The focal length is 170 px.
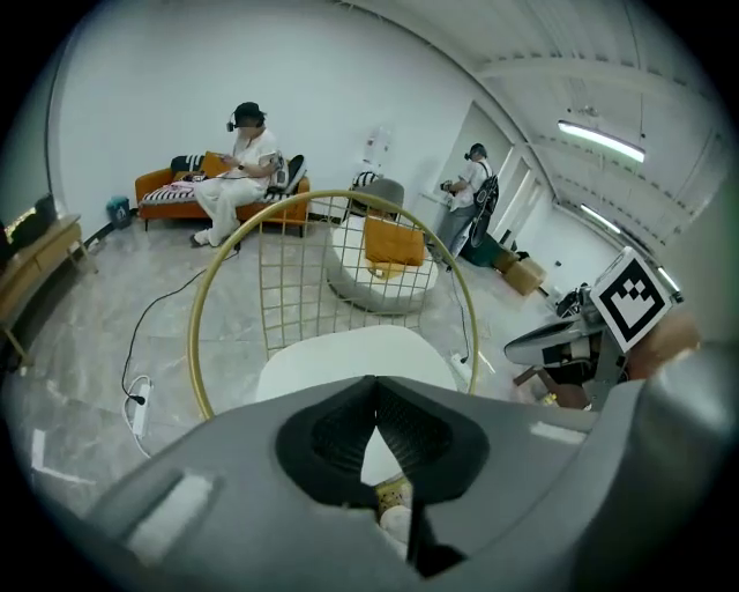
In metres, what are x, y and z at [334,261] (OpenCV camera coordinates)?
(-0.244, -0.199, 1.114)

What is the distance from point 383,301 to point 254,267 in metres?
0.948

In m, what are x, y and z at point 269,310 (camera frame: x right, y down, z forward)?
(-0.580, 0.103, 0.907)

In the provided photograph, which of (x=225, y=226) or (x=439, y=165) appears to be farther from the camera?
(x=439, y=165)

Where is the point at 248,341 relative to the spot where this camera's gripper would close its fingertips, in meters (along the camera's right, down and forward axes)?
(-0.598, 0.184, 0.611)

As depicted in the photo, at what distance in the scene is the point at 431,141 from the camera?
183.4cm

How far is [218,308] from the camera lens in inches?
30.64

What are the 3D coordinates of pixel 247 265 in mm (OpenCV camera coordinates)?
(-895, -195, 1098)

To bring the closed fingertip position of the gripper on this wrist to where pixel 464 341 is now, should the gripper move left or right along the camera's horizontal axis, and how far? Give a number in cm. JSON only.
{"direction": "right", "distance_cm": 72.6}

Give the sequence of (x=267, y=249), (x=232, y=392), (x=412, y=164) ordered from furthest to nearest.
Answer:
(x=412, y=164) > (x=267, y=249) > (x=232, y=392)

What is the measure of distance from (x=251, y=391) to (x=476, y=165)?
2.734 m

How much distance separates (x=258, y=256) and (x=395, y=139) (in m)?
2.045

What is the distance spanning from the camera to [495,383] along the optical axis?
1050 mm

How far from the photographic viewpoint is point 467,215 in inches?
75.45

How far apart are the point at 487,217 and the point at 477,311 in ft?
4.006

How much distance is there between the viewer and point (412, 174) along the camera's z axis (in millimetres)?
2097

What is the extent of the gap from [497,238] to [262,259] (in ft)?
16.732

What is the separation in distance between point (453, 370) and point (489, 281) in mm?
2394

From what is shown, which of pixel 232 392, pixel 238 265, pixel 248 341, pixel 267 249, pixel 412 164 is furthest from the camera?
pixel 412 164

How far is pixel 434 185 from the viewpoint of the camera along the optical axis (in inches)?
91.09

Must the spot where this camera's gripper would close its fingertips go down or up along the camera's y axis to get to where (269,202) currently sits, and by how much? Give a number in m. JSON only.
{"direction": "up", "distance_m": 0.814}

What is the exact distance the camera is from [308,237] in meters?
1.687

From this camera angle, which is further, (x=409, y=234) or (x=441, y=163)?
(x=441, y=163)

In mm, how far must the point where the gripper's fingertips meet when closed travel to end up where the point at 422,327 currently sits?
1205

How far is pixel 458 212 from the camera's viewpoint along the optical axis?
6.362 feet

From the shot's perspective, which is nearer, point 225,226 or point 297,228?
point 225,226

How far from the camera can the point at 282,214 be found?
1.371m
